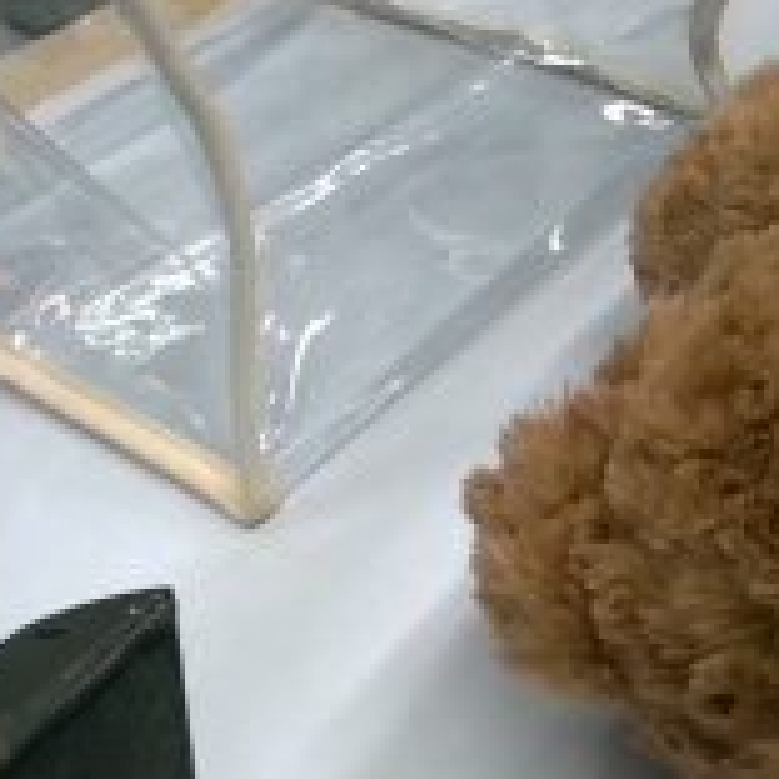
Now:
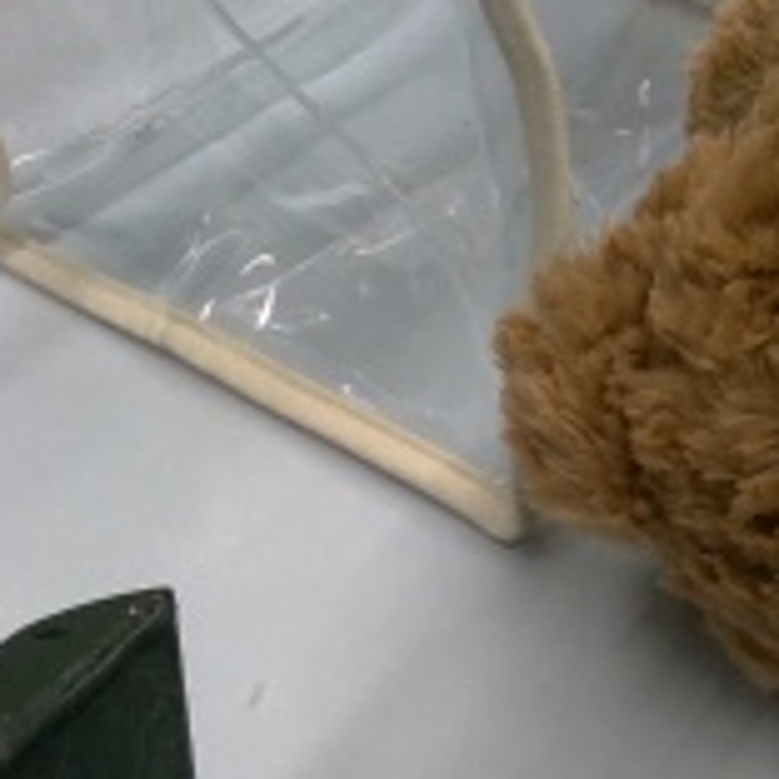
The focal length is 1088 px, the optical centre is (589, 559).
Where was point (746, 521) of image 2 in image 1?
[703, 701]
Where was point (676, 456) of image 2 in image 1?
[635, 631]
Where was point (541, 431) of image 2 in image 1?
[508, 597]
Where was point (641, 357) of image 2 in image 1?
[600, 529]
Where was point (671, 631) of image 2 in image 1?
[652, 768]
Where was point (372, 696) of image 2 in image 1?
out of view
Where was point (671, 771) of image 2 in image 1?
out of view
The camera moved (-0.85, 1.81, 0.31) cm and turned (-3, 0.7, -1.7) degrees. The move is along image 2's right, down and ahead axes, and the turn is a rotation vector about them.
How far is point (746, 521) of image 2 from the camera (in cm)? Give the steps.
Same point in image 1: (703, 701)
Lens distortion: small
Corrected for the turn = (703, 701) rotated by (3, -0.7, 1.7) degrees = (686, 646)
Disparity in y = 646 − 521 = 125 px
Pixels from centre = 646 − 559 = 87 px
Depth = (focal length × move down − pixels from centre × move ahead) ÷ disparity = (1088 × 1.81 − 87 × 0.31) ÷ 125 = (1969.28 − 26.97) ÷ 125 = 1942.31 ÷ 125 = 15.5 cm
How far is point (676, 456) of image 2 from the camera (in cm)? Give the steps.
Same point in image 1: (635, 631)
Lens distortion: small
Corrected for the turn = (635, 631) rotated by (3, -0.7, 1.7) degrees = (620, 575)
Disparity in y = 575 − 456 = 119 px
Pixels from centre = 575 − 559 = 16 px
Depth = (focal length × move down − pixels from centre × move ahead) ÷ disparity = (1088 × 1.81 − 16 × 0.31) ÷ 119 = (1969.28 − 4.96) ÷ 119 = 1964.32 ÷ 119 = 16.5 cm
